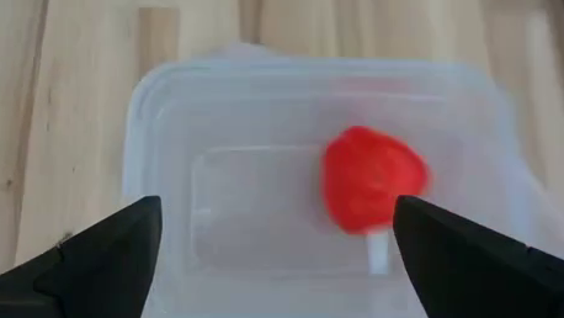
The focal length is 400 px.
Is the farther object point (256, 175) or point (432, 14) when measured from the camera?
point (432, 14)

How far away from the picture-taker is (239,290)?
0.240 m

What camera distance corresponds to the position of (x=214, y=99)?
0.260 m

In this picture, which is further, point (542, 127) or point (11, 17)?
point (542, 127)

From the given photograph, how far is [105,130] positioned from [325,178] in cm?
14.4

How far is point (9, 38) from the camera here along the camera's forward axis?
25.5cm

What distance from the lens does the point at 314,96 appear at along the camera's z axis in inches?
10.66

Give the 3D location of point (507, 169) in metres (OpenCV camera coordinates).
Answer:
(0.148, 0.007, 0.277)

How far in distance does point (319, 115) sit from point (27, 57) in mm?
202

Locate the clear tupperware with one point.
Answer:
[152, 104]

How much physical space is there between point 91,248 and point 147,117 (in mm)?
192

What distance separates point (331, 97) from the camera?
0.273 metres

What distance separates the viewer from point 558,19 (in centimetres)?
31.3

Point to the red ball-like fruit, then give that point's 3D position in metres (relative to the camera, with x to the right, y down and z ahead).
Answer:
(373, 178), at (0.048, 0.010, 0.217)

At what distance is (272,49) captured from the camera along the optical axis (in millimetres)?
278

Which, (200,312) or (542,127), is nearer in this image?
(200,312)

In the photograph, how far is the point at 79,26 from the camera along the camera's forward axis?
26.4cm

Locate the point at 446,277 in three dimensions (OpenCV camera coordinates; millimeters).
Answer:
(35, 25, 89)

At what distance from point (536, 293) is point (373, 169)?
15.2 centimetres
